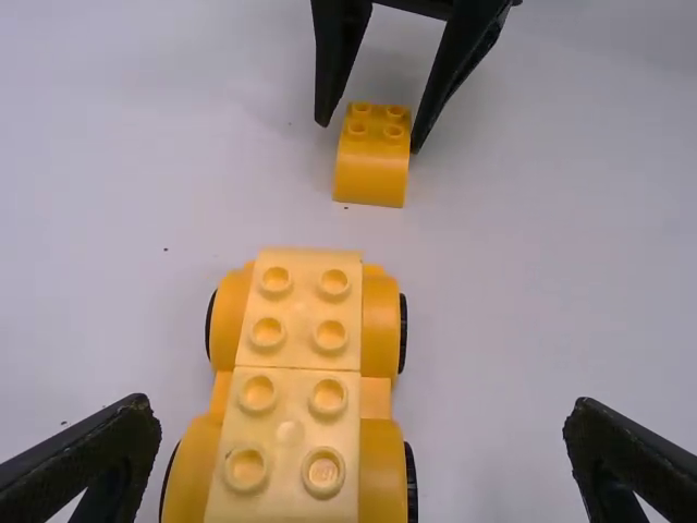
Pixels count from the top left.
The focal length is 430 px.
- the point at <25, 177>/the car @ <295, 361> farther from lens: The point at <25, 177>
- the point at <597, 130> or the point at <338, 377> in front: The point at <338, 377>
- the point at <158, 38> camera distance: 27.6 cm
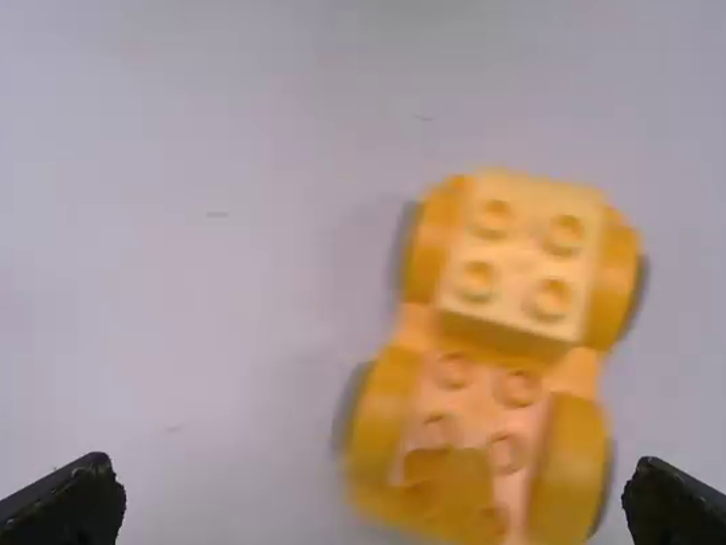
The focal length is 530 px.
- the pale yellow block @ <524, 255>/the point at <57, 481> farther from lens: The pale yellow block @ <524, 255>
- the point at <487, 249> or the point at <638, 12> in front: The point at <487, 249>
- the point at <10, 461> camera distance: 15.4 cm
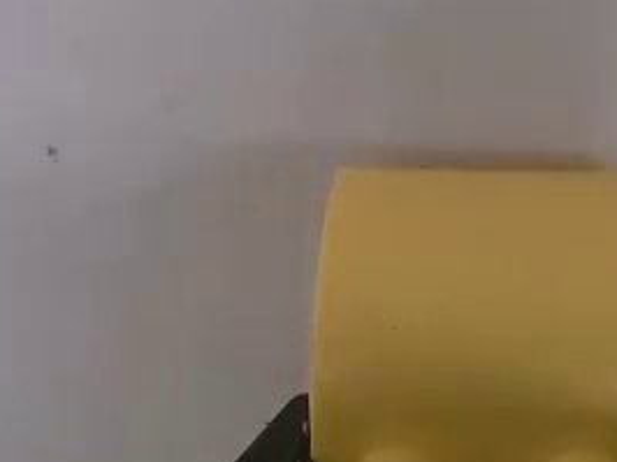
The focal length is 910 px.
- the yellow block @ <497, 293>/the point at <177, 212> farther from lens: The point at <177, 212>
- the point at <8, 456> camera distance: 12.2 cm
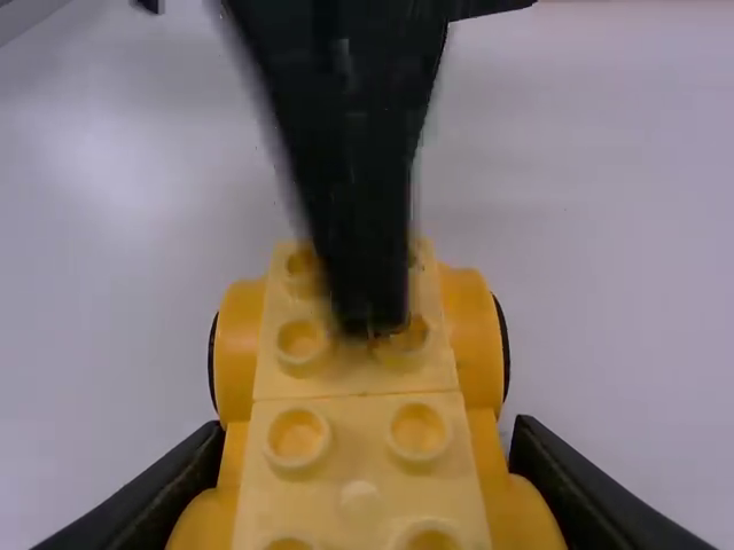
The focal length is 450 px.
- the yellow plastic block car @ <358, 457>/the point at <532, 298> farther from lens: The point at <532, 298>
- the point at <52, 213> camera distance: 16.6 cm
